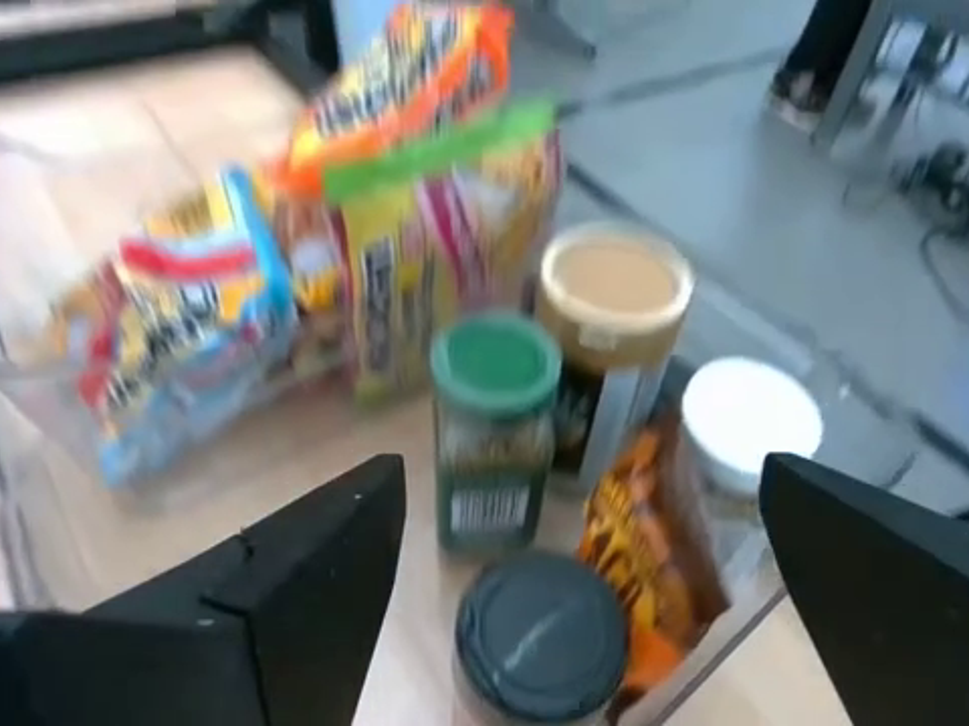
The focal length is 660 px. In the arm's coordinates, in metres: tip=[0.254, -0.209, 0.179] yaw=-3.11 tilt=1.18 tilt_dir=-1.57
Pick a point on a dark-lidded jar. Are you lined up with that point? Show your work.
Dark-lidded jar: pixel (535, 636)
Where the gripper would land if it went straight down: (538, 661)
Error right in the image ≈ -0.001 m
Error up in the image ≈ 0.006 m
Image right, in the arm's axes = (cos(yaw), sin(yaw)) = (cos(-3.11), sin(-3.11)) = (-1.000, -0.032)
Image up, in the arm's axes = (-sin(yaw), cos(yaw)) = (0.032, -1.000)
Move = error right × image right + error up × image up = -0.001 × (-1.000, -0.032) + 0.006 × (0.032, -1.000) = (0.001, -0.006) m
Target = tip + move = (0.254, -0.209) + (0.001, -0.006) = (0.255, -0.215) m
Distance to move = √(0.001² + (-0.006)²) = 0.006 m
Lined up (within 0.02 m)? 0.006 < 0.02, so yes
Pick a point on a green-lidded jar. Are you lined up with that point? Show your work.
Green-lidded jar: pixel (497, 426)
Where the gripper would land if it went straight down: (538, 661)
Error right in the image ≈ -0.012 m
Error up in the image ≈ 0.078 m
Image right, in the arm's axes = (cos(yaw), sin(yaw)) = (cos(-3.11), sin(-3.11)) = (-1.000, -0.032)
Image up, in the arm's axes = (-sin(yaw), cos(yaw)) = (0.032, -1.000)
Move = error right × image right + error up × image up = -0.012 × (-1.000, -0.032) + 0.078 × (0.032, -1.000) = (0.014, -0.078) m
Target = tip + move = (0.254, -0.209) + (0.014, -0.078) = (0.268, -0.287) m
Distance to move = √(0.014² + (-0.078)²) = 0.079 m
Lined up (within 0.02 m)? 0.079 ≥ 0.02, so no
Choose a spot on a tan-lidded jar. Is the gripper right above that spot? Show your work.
Tan-lidded jar: pixel (612, 305)
Where the gripper would land if it went straight down: (538, 661)
Error right in the image ≈ 0.028 m
Error up in the image ≈ 0.125 m
Image right, in the arm's axes = (cos(yaw), sin(yaw)) = (cos(-3.11), sin(-3.11)) = (-1.000, -0.032)
Image up, in the arm's axes = (-sin(yaw), cos(yaw)) = (0.032, -1.000)
Move = error right × image right + error up × image up = 0.028 × (-1.000, -0.032) + 0.125 × (0.032, -1.000) = (-0.024, -0.126) m
Target = tip + move = (0.254, -0.209) + (-0.024, -0.126) = (0.230, -0.335) m
Distance to move = √((-0.024)² + (-0.126)²) = 0.128 m
Lined up (within 0.02 m)? 0.128 ≥ 0.02, so no
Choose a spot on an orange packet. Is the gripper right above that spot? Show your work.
Orange packet: pixel (644, 531)
Where the gripper would land if it went straight down: (538, 661)
Error right in the image ≈ 0.032 m
Error up in the image ≈ 0.040 m
Image right, in the arm's axes = (cos(yaw), sin(yaw)) = (cos(-3.11), sin(-3.11)) = (-1.000, -0.032)
Image up, in the arm's axes = (-sin(yaw), cos(yaw)) = (0.032, -1.000)
Move = error right × image right + error up × image up = 0.032 × (-1.000, -0.032) + 0.040 × (0.032, -1.000) = (-0.031, -0.041) m
Target = tip + move = (0.254, -0.209) + (-0.031, -0.041) = (0.223, -0.250) m
Distance to move = √((-0.031)² + (-0.041)²) = 0.051 m
Lined up (within 0.02 m)? 0.051 ≥ 0.02, so no
